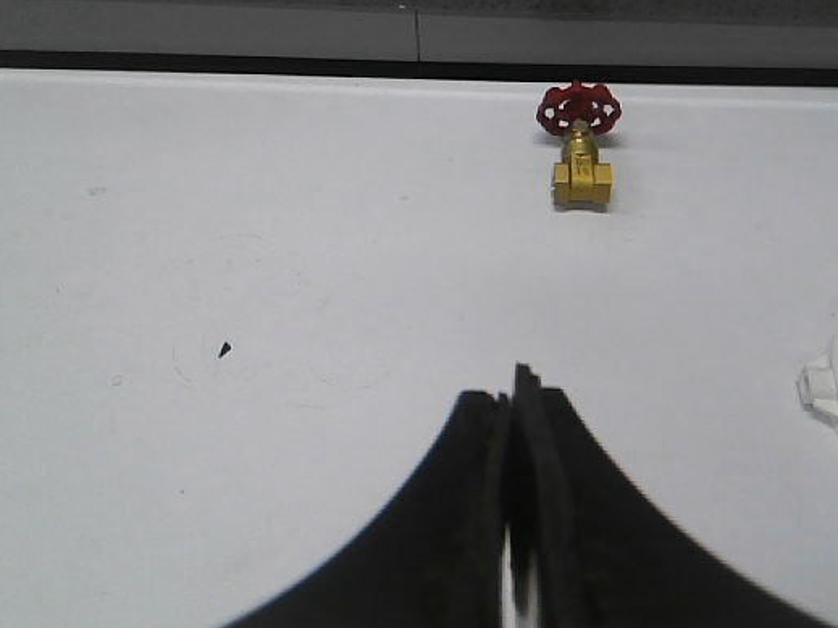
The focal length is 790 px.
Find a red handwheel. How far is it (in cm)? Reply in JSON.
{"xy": [577, 102], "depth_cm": 48.7}
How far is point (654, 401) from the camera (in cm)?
39.0
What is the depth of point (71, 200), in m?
0.47
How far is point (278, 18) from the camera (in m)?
0.53
